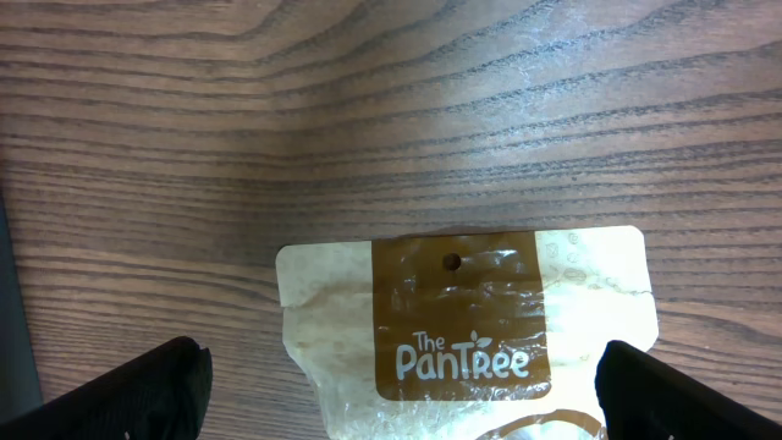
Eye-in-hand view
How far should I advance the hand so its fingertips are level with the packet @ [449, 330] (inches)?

2.1 in

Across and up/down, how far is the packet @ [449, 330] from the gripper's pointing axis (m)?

0.024 m right, then 0.039 m down

